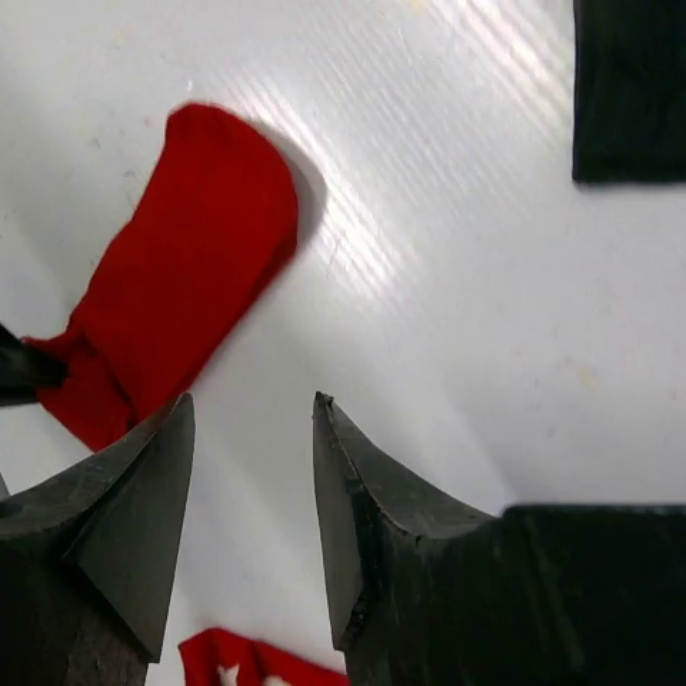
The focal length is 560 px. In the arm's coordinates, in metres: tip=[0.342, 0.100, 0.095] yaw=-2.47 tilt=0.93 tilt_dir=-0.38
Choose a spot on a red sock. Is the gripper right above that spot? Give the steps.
Red sock: pixel (210, 232)
Spot straight below the gripper: (380, 368)
Gap right in the image: about -0.077 m
Gap up in the image: about 0.055 m
Image right, in the arm's axes = (cos(yaw), sin(yaw)) = (cos(-2.47), sin(-2.47)) = (-0.783, -0.622)
Image up, in the arm's axes = (-sin(yaw), cos(yaw)) = (0.622, -0.783)
Move = gap right * image right + gap up * image up = -0.077 * (-0.783, -0.622) + 0.055 * (0.622, -0.783) = (0.095, 0.005) m
New position = tip + move = (0.342, 0.100) + (0.095, 0.005) = (0.437, 0.105) m
Distance to move = sqrt(0.095^2 + 0.005^2) = 0.095 m
Lined up (within 0.02 m)? 0.095 >= 0.02, so no
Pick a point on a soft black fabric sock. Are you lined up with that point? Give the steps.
Soft black fabric sock: pixel (646, 70)
Spot straight below the gripper: (380, 368)
Gap right in the image: about 0.082 m
Gap up in the image: about 0.092 m
Image right, in the arm's axes = (cos(yaw), sin(yaw)) = (cos(-2.47), sin(-2.47)) = (-0.783, -0.622)
Image up, in the arm's axes = (-sin(yaw), cos(yaw)) = (0.622, -0.783)
Move = gap right * image right + gap up * image up = 0.082 * (-0.783, -0.622) + 0.092 * (0.622, -0.783) = (-0.007, -0.123) m
New position = tip + move = (0.342, 0.100) + (-0.007, -0.123) = (0.335, -0.023) m
Distance to move = sqrt((-0.007)^2 + (-0.123)^2) = 0.123 m
Lined up (within 0.02 m)? 0.123 >= 0.02, so no
